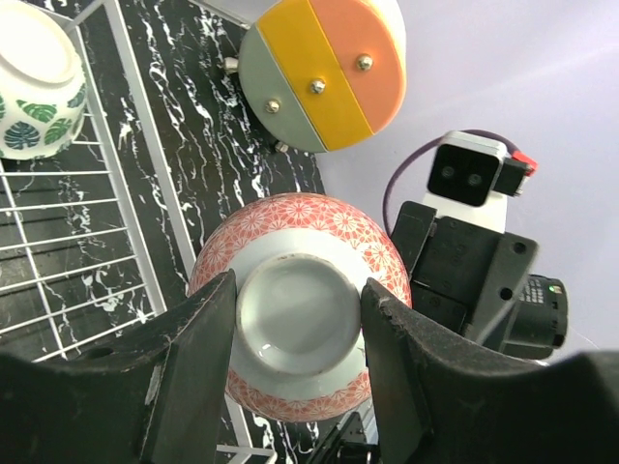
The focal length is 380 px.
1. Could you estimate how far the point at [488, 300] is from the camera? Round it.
8 inches.
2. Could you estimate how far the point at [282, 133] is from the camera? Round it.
24 inches.
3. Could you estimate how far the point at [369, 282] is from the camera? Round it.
5 inches.
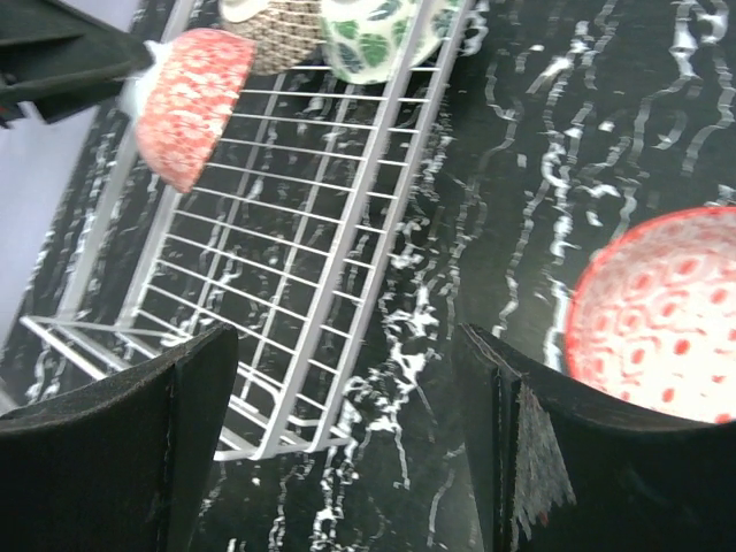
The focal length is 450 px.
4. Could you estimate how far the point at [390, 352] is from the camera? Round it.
14 inches.
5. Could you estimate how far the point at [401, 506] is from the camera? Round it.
13 inches.
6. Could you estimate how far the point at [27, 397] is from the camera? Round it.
23 inches.
